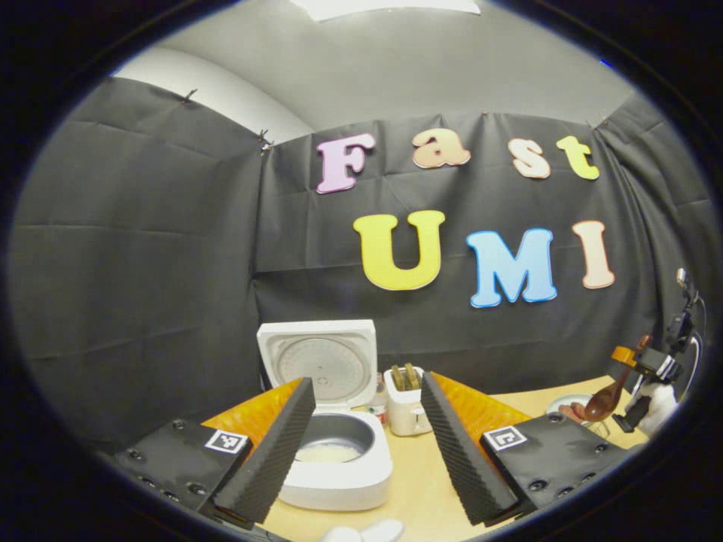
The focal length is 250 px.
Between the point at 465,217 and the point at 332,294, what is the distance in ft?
2.18

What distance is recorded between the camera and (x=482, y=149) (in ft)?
2.80

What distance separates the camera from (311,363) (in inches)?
20.04

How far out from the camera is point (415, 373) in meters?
0.64

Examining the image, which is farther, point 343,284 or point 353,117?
point 353,117

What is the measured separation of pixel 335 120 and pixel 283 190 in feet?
7.22

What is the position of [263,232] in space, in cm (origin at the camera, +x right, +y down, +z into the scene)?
(-51.1, -22.5, 116.2)

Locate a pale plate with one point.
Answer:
(560, 401)

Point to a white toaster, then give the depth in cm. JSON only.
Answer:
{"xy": [406, 413], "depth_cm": 54.5}

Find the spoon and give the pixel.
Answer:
[602,404]

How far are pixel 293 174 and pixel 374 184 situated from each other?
47.7cm

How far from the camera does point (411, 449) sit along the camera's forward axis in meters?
0.48

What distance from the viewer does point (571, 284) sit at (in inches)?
27.58

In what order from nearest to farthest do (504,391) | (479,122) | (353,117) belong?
(504,391), (479,122), (353,117)

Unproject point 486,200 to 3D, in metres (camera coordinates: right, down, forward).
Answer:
(0.510, -0.328, 0.847)

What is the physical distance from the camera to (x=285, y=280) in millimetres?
1093

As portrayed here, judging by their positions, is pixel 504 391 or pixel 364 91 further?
pixel 364 91

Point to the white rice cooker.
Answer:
(342,482)

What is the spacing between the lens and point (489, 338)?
82.1cm

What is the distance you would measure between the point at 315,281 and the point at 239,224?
0.52 meters

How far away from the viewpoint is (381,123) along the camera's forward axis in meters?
1.06
